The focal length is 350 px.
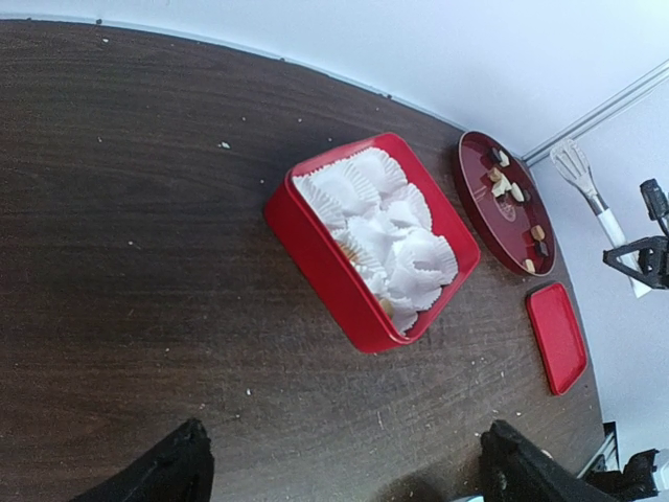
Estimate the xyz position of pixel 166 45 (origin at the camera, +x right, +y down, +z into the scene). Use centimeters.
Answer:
(-21.4, -26.1, 33.5)

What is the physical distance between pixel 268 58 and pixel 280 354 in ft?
1.254

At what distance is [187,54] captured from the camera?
1.136 feet

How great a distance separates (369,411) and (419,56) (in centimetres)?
52.1

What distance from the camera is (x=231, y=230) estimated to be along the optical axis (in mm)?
303

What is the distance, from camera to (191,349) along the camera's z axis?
0.810 ft

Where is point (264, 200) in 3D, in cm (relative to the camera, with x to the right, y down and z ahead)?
(-7.6, -6.0, 33.4)

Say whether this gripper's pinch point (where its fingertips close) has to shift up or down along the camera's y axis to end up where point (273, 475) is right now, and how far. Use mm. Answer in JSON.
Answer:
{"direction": "down", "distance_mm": 116}

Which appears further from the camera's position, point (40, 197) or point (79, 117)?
point (79, 117)

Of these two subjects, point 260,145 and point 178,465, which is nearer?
point 178,465

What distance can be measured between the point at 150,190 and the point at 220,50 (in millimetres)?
232

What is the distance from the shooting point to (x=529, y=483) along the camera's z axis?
63 millimetres

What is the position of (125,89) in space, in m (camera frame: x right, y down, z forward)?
(-0.226, -0.179, 0.288)

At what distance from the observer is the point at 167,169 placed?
288 mm

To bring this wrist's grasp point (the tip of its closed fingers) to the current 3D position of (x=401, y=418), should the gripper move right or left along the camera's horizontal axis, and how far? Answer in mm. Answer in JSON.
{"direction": "right", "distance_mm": 57}

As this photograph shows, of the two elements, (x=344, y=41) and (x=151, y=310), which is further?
(x=344, y=41)

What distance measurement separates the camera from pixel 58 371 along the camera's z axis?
184 mm

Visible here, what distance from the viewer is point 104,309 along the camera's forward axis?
0.721 feet

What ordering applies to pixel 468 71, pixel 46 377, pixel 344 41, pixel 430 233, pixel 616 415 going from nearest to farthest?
pixel 46 377
pixel 430 233
pixel 344 41
pixel 468 71
pixel 616 415

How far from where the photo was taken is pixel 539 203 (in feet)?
2.215

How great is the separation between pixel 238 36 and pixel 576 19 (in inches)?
22.00

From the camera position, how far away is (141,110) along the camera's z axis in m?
0.292

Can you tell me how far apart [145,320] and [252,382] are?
3.80 inches

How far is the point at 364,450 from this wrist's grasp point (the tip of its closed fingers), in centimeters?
23.0

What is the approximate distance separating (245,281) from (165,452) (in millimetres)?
228

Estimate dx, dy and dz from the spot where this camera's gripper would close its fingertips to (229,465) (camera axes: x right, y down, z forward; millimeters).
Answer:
(-87, 101, 133)

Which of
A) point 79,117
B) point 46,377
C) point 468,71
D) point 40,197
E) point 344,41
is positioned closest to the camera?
point 46,377
